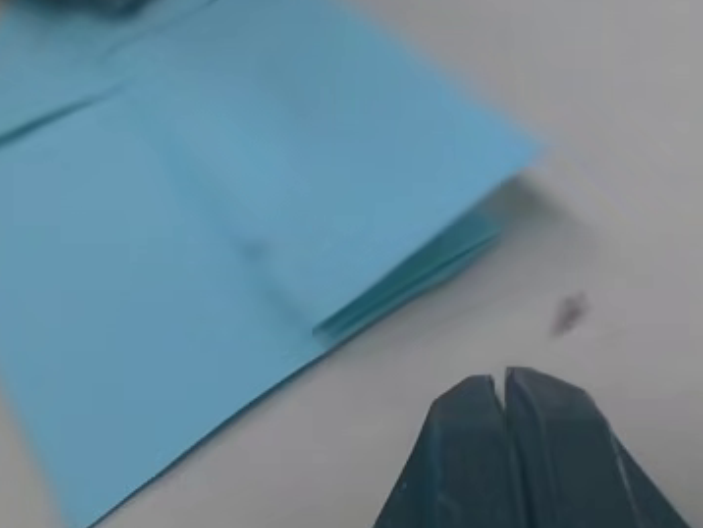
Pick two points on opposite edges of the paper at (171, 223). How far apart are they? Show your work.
Real size: about 9.5 cm
Endpoints: (21, 424), (339, 1)
Apparent size = sqrt((339 - 21)^2 + (424 - 1)^2) = 529 px
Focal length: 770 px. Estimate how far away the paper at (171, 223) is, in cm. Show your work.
Distance from the camera = focal length * real size / apparent size = 770 * 9.5 / 529 = 13.8 cm
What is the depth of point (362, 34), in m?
0.143
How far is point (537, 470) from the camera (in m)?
0.071
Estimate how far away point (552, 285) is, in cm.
12.2
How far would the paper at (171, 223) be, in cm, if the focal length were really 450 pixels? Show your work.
Distance from the camera = focal length * real size / apparent size = 450 * 9.5 / 529 = 8.1 cm
